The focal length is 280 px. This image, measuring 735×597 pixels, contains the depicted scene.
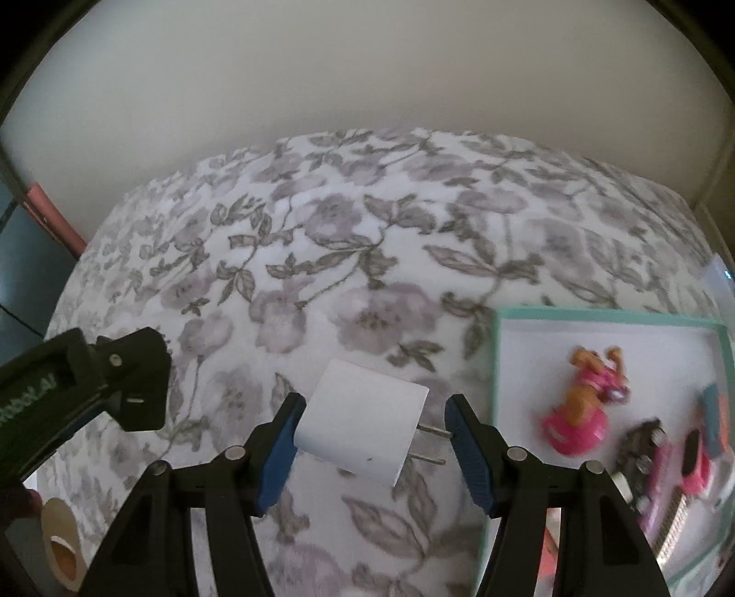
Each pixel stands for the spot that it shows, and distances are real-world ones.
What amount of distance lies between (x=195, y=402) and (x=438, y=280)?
221mm

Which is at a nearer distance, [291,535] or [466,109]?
[291,535]

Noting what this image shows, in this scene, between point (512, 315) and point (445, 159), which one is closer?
point (512, 315)

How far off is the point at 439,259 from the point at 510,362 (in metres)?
0.10

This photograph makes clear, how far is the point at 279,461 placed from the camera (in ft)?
0.27

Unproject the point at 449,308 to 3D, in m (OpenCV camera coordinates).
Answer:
(0.055, -0.011, 0.198)

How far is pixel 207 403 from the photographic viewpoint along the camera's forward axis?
195mm

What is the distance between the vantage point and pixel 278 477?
0.08 meters

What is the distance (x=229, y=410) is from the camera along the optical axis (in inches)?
7.50

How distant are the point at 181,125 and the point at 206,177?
0.19 metres

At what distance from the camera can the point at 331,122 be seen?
363 mm

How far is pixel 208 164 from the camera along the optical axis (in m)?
0.40

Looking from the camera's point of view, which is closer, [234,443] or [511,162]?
[234,443]

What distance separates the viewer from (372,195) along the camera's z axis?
0.868ft

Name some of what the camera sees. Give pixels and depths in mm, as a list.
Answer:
- white plug adapter [363, 434]: 95 mm

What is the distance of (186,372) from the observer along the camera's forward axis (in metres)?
0.21

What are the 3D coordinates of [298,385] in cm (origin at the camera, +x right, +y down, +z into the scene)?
(-5.2, 4.3, 19.2)

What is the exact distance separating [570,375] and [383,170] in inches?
10.69
